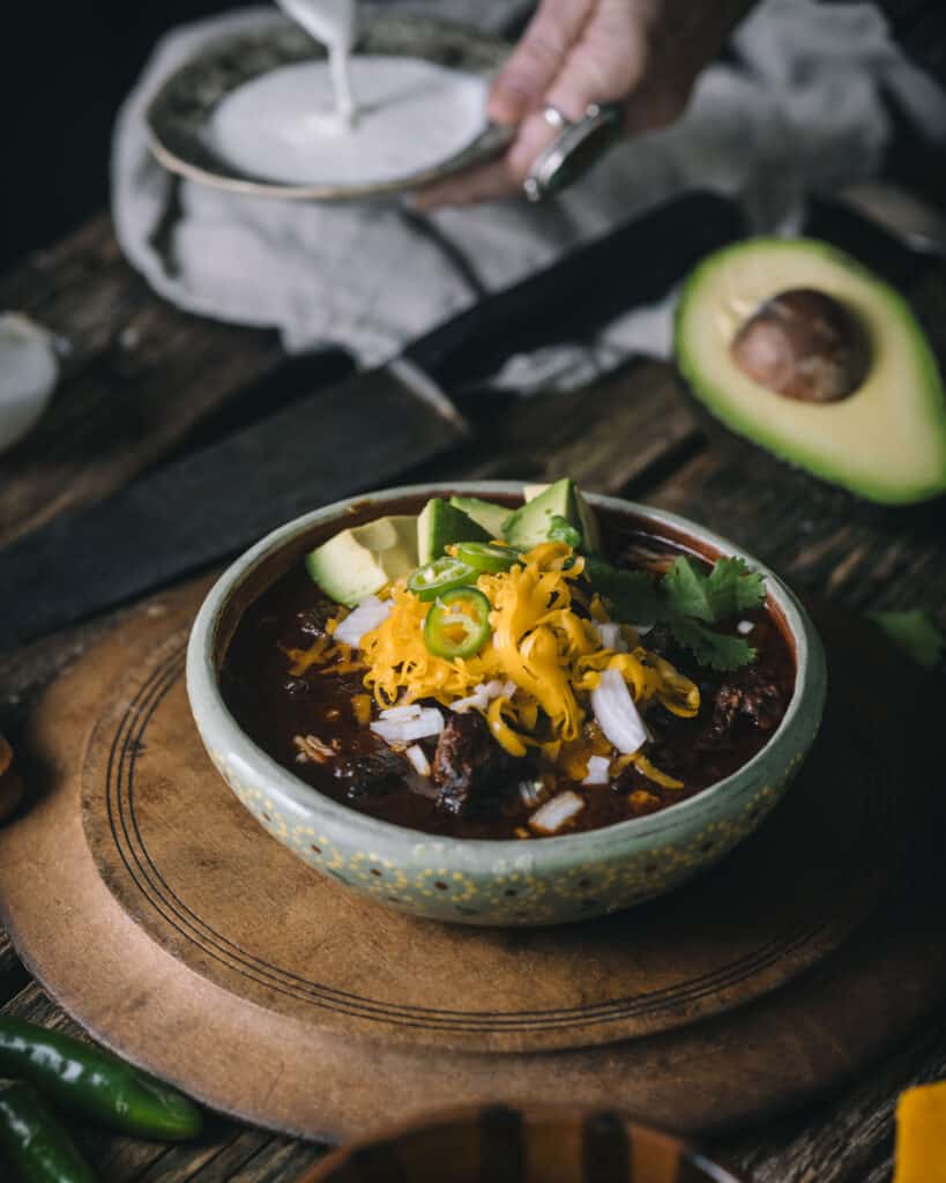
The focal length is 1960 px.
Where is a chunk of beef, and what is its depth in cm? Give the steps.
Location: (471, 766)
Opposite edges: (461, 715), (481, 810)
Span in the image = sqrt((481 - 461)^2 + (810 - 715)^2) = 97 px
Physical span ≈ 2.4 cm
Distance = focal length * physical span / span in the image = 1960 * 2.4 / 97 = 48.5 cm
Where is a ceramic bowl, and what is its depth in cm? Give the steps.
Location: (466, 860)
Opposite edges: (196, 719), (774, 803)
Span in the image = sqrt((774 - 196)^2 + (803 - 719)^2) = 584 px
Physical span ≈ 14.0 cm
Distance = focal length * physical span / span in the image = 1960 * 14.0 / 584 = 47.0 cm
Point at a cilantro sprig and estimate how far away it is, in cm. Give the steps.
Location: (687, 604)
Opposite edges: (588, 577), (760, 604)
Span in the image = sqrt((760 - 588)^2 + (604 - 577)^2) = 174 px
Physical span ≈ 4.7 cm
Distance = focal length * physical span / span in the image = 1960 * 4.7 / 174 = 52.9 cm
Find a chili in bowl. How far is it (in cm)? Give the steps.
Location: (505, 697)
Opposite edges: (188, 683), (817, 711)
Span in the image = sqrt((817 - 188)^2 + (711 - 683)^2) = 630 px
Physical span ≈ 16.0 cm
Distance = focal length * physical span / span in the image = 1960 * 16.0 / 630 = 49.8 cm
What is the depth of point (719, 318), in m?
0.705
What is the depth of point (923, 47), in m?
0.851
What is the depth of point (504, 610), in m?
0.493
